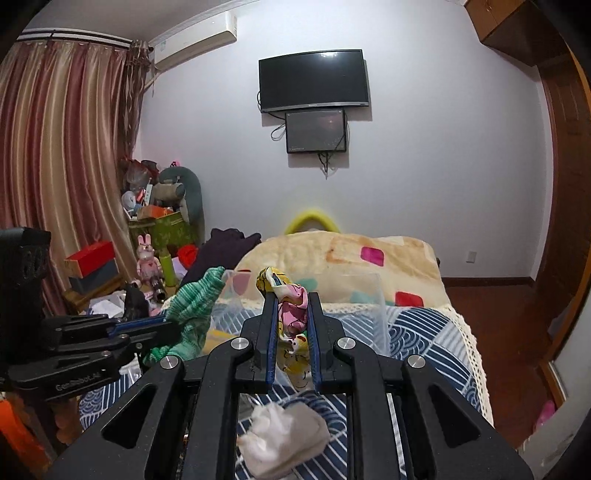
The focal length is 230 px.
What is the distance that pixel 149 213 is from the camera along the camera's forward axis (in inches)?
54.39

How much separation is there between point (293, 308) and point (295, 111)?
1518mm

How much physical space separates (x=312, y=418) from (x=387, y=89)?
1.688m

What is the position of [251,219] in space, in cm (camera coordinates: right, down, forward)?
(-28.6, -20.3, 174.7)

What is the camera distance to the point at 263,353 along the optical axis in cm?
7.5

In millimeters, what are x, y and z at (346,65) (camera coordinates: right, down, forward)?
(380, -1181, 1115)

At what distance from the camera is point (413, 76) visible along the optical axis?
106.4 centimetres

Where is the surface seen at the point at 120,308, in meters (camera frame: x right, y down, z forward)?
(-0.671, 0.253, 0.705)

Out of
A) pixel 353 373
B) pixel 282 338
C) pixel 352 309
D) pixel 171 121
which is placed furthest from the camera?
pixel 171 121

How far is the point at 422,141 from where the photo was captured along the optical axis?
122.3cm

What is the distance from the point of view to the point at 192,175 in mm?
1653

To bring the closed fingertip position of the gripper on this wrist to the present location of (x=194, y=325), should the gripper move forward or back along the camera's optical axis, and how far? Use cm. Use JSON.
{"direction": "forward", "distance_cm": 5.2}

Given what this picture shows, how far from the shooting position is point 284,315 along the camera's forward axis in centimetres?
11.2

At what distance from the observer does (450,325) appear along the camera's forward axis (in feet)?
0.842

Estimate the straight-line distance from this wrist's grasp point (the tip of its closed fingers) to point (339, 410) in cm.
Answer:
16.2

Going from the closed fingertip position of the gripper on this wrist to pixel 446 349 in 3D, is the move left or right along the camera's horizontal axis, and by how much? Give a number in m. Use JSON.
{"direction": "right", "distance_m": 0.198}

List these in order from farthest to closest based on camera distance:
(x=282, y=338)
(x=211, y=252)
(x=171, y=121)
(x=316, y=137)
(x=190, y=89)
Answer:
(x=171, y=121) > (x=190, y=89) > (x=316, y=137) > (x=211, y=252) > (x=282, y=338)

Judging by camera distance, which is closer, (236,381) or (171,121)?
(236,381)

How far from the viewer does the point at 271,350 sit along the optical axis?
78 mm

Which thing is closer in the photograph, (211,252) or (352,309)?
(352,309)

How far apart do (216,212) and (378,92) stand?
154.1 cm

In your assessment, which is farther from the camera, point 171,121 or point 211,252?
point 171,121

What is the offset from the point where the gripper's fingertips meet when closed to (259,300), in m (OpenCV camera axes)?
(-0.053, 0.063, 0.271)

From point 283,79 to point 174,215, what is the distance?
1.258 metres

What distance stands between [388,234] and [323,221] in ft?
1.571

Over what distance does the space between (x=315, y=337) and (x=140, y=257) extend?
1168mm

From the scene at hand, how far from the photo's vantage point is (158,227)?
1.409 meters
